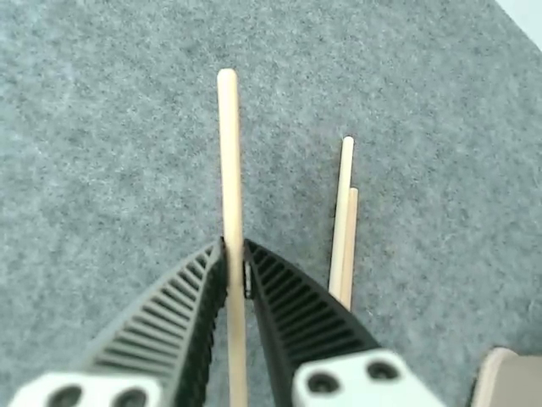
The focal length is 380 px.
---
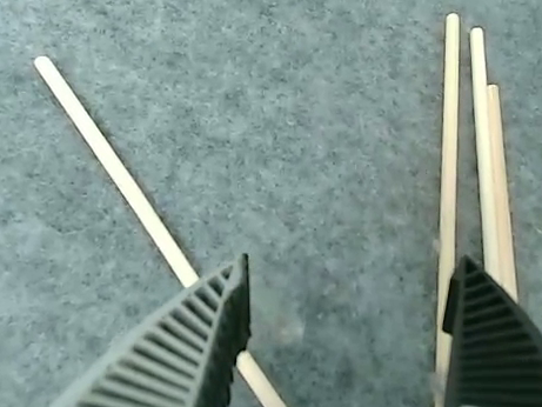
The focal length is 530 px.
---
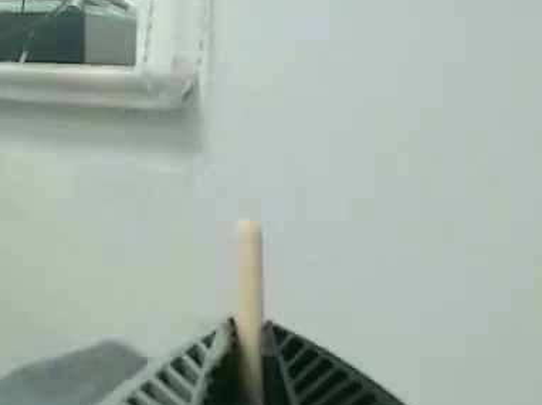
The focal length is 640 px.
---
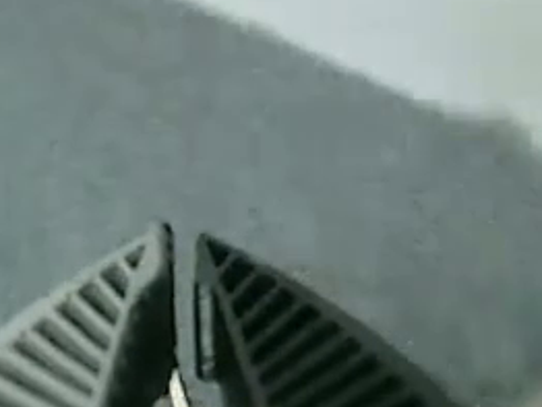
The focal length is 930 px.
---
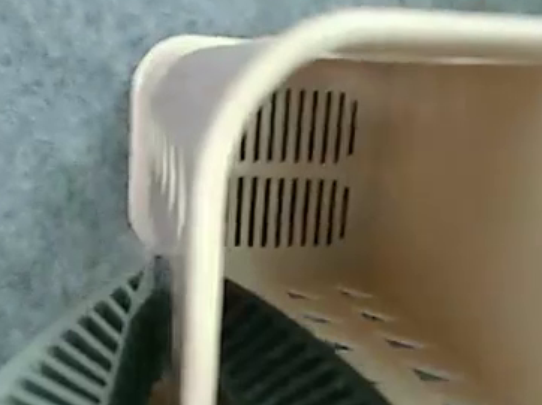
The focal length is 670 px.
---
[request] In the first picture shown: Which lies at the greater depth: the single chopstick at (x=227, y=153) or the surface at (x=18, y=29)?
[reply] surface at (x=18, y=29)
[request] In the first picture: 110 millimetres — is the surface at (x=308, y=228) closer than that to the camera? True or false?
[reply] false
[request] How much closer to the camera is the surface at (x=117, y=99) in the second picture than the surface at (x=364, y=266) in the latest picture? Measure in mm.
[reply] 43
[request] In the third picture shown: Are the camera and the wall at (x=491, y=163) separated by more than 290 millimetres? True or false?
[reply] true
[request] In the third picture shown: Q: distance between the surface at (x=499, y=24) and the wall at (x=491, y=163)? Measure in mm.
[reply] 100
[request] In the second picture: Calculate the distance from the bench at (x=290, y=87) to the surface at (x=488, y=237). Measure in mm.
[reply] 94
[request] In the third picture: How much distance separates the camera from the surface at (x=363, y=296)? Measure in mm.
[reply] 528
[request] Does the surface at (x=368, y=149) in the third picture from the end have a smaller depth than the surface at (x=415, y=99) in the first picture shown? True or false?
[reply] false
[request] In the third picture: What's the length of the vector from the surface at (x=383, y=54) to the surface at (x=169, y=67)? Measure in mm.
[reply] 196
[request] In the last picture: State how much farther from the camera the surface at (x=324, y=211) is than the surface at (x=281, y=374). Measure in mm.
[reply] 130
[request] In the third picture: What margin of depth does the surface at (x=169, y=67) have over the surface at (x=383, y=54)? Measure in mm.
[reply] 79
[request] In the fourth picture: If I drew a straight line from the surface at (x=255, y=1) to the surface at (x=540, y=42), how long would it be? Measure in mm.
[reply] 159
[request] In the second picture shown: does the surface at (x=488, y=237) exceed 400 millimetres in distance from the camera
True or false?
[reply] false
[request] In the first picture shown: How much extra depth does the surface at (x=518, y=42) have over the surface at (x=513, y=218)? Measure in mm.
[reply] 37
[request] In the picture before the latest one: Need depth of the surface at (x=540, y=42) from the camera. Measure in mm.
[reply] 474
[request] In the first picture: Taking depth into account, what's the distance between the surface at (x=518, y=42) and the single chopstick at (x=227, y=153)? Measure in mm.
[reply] 258
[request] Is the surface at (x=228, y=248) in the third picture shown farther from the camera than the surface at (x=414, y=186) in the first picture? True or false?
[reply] true
